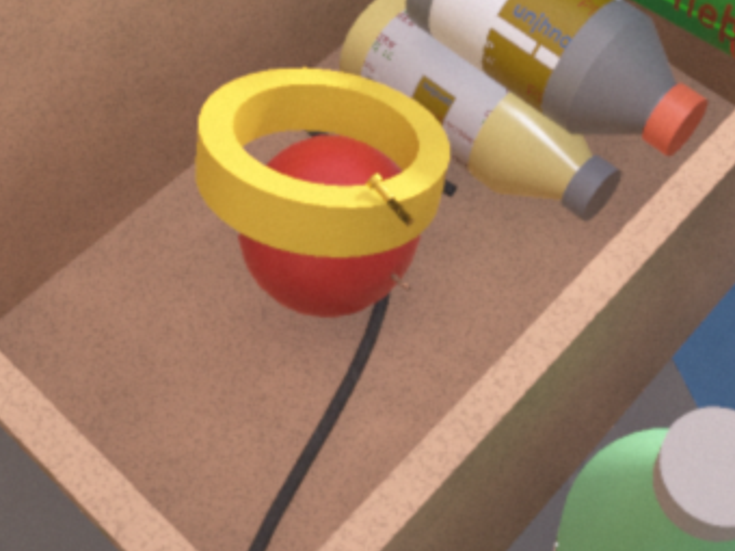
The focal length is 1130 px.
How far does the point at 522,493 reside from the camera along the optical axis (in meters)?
0.43

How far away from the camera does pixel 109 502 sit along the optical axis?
0.33m

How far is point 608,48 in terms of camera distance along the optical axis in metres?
0.46

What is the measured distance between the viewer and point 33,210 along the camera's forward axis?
519mm

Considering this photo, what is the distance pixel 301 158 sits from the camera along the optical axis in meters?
0.48

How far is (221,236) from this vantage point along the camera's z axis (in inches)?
22.23

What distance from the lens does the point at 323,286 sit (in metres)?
0.48

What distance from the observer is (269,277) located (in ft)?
1.61

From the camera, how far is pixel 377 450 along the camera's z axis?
0.51 meters
